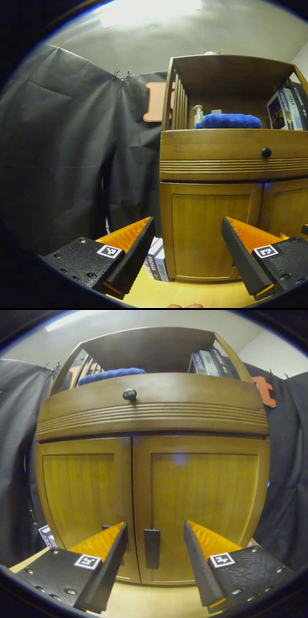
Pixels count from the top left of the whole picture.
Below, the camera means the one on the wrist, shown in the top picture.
depth from camera for the blue towel at (x=228, y=121)
Use metres.
approx. 0.320 m
What depth would a depth sensor at the camera report for the black knob at (x=266, y=152) (metres)?
approx. 0.236 m
How much distance separates the camera from the bottle at (x=198, y=114) (metres)?
approx. 0.557 m
What's the 3D distance the surface at (x=219, y=158) to the bottle at (x=198, y=114) (metres)?
approx. 0.345 m
is the surface at (x=241, y=128) closer than 0.1 m to the camera
no
How far from the surface at (x=277, y=67) is the black knob at (x=266, y=152) (metres)?
approx. 0.490 m
Find the distance between the surface at (x=273, y=181) and the camera. Use metres.
approx. 0.230 m
Work out how far the surface at (x=199, y=171) is from the camera's viewpoint. Use metres.
approx. 0.308 m
